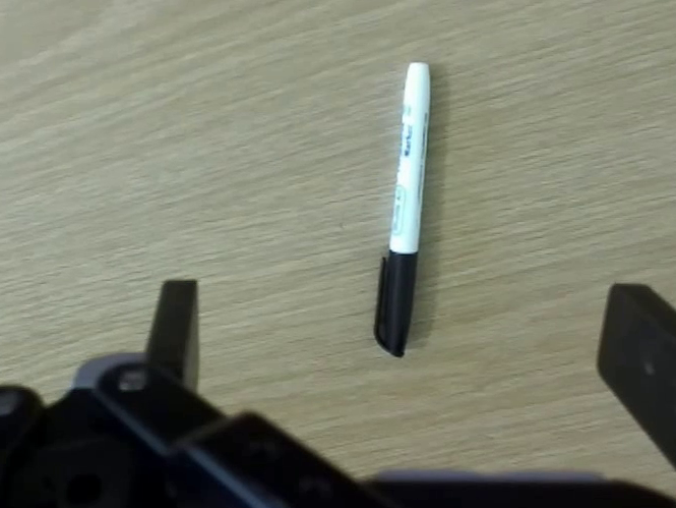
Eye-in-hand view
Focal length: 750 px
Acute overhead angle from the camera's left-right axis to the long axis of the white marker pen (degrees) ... 84
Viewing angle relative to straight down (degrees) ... 18
